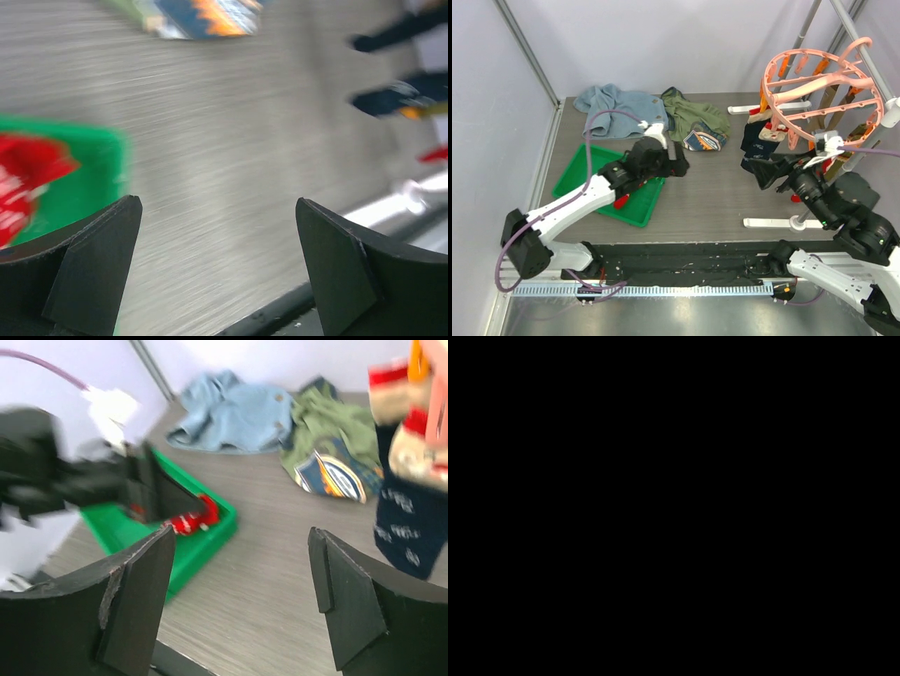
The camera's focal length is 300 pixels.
left/right shift for the navy socks near (416, 523)	Right by 6.6 inches
forward distance from the jaw tips along the gripper's axis to the navy socks near (416, 523)	3.5 inches
